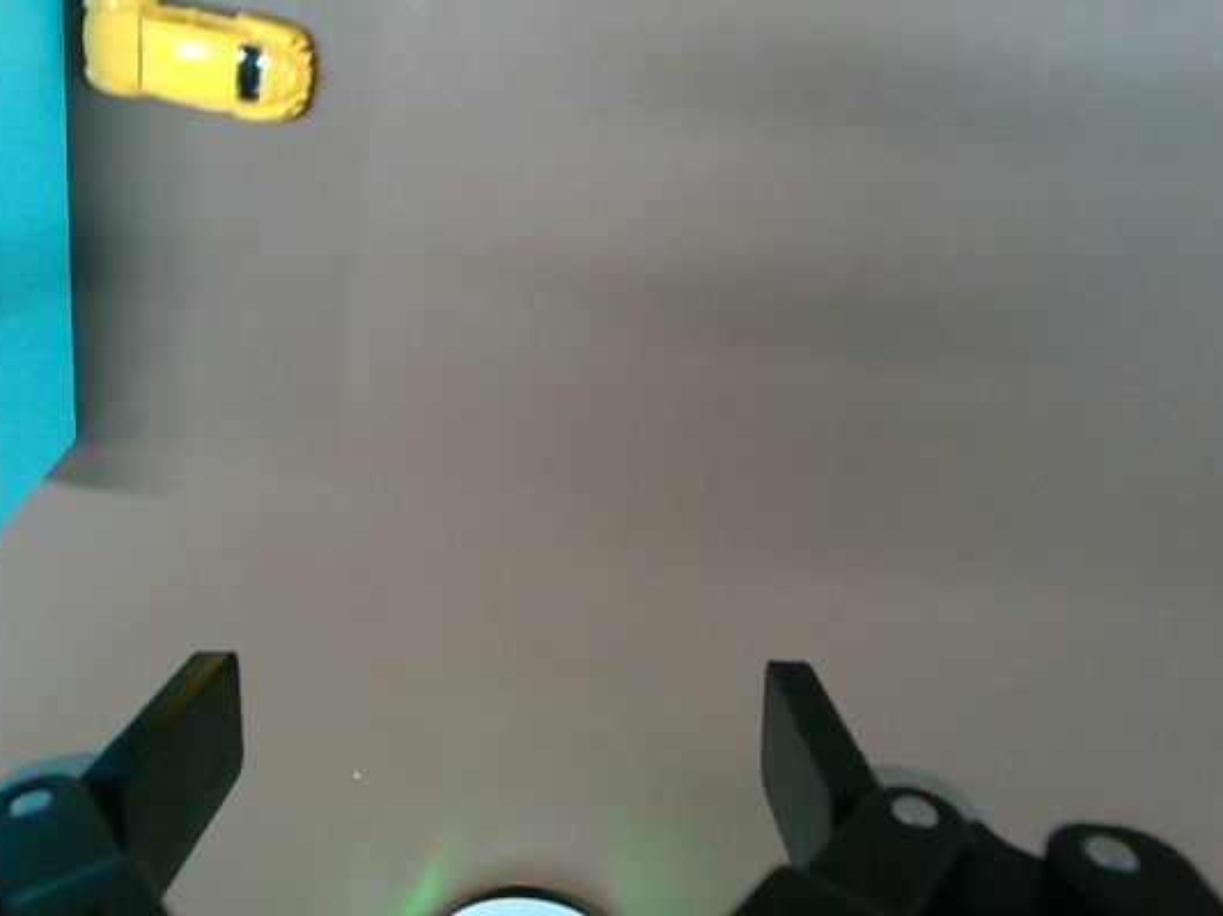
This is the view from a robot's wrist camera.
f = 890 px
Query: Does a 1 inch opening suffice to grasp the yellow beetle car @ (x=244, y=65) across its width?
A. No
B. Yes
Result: A
